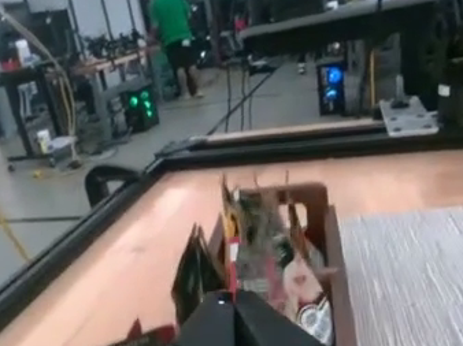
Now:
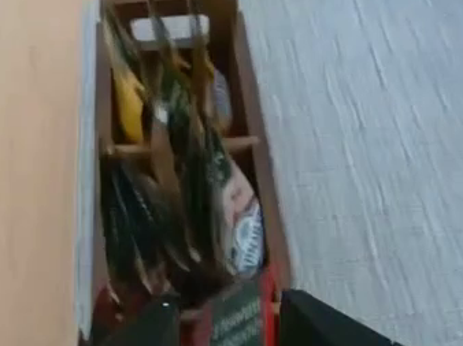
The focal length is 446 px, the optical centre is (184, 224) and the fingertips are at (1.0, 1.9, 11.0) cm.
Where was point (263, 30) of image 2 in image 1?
[366, 240]
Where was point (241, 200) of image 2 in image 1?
[307, 289]
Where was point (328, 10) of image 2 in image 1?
[429, 227]
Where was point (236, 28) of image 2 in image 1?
[327, 215]
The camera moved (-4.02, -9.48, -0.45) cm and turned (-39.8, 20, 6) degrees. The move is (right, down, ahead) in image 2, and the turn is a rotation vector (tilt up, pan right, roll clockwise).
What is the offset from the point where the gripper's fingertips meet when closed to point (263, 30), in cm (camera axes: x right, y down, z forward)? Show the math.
Match in image 1: (366, 240)
Lens distortion: small
Without the rotation = (366, 240) rotated by (39.8, -20, -6) degrees = (201, -125)
Shift in y = -125 - 30 = -155 px
Pixels from centre = -125 - 224 = -349 px
Depth = (focal length · move down - pixels from centre · move ahead) / shift = (446 · (-9.48) - (-349) · (-0.45)) / (-155) = (-4228.08 - 157.05) / (-155) = -4385.13 / (-155) = 28.3 cm
Right of the camera = (x - centre x) · depth / focal length = (263 - 184) · 28.3 / 446 = 5.0 cm
Down from the camera = (y - centre y) · depth / focal length = (30 - 224) · 28.3 / 446 = -12.3 cm
From the fingertips = (right, down, depth) - fingertips = (5.0, -12.3, 28.3) - (1.0, 1.9, 11.0) = (4.0, -14.2, 17.3) cm
Would closing now pinch that exact spot? no
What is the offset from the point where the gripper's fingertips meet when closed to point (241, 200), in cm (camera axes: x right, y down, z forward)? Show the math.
Match in image 1: (307, 289)
Lens distortion: small
Without the rotation = (307, 289) rotated by (39.8, -20, -6) degrees = (137, -56)
Shift in y = -56 - 200 = -256 px
Pixels from centre = -56 - 224 = -280 px
Depth = (focal length · move down - pixels from centre · move ahead) / shift = (446 · (-9.48) - (-280) · (-0.45)) / (-256) = (-4228.08 - 126) / (-256) = -4354.08 / (-256) = 17.0 cm
Right of the camera = (x - centre x) · depth / focal length = (241 - 184) · 17.0 / 446 = 2.2 cm
Down from the camera = (y - centre y) · depth / focal length = (200 - 224) · 17.0 / 446 = -0.9 cm
From the fingertips = (right, down, depth) - fingertips = (2.2, -0.9, 17.0) - (1.0, 1.9, 11.0) = (1.2, -2.8, 6.0) cm
Would closing now pinch that exact spot? no
